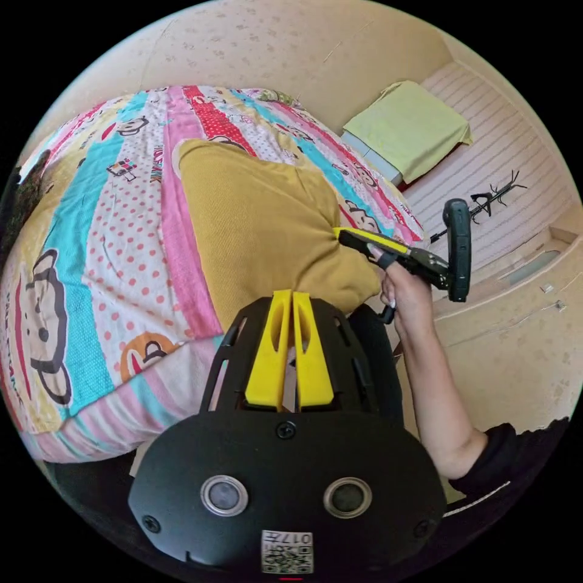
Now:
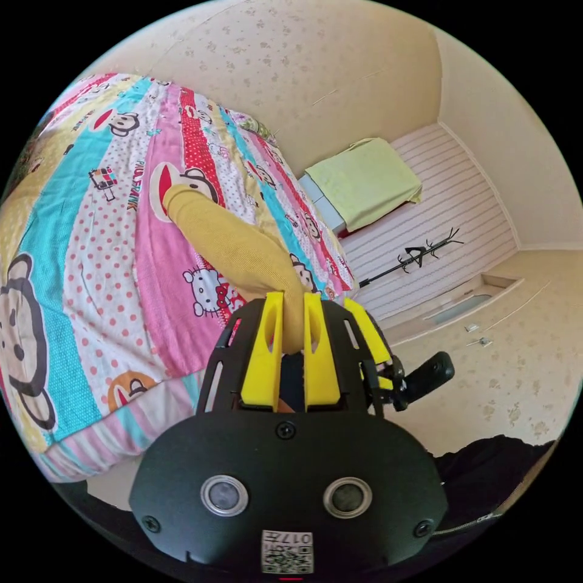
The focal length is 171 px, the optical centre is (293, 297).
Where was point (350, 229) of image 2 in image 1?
[407, 181]
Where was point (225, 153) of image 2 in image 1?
[248, 120]
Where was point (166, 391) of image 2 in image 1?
[191, 355]
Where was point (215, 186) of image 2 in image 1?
[244, 145]
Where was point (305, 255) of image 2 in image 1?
[364, 202]
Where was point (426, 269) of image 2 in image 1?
[495, 220]
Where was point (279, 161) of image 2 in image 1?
[311, 121]
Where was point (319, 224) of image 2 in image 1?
[373, 173]
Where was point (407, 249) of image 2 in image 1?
[473, 197]
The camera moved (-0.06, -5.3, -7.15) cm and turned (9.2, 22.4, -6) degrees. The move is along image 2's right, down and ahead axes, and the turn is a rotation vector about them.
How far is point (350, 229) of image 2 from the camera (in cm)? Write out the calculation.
Match in image 1: (407, 181)
Lens distortion: too large to triangulate
Depth ≈ 216.0 cm
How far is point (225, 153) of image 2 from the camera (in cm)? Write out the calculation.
Match in image 1: (248, 120)
Lens distortion: too large to triangulate
Depth ≈ 52.2 cm
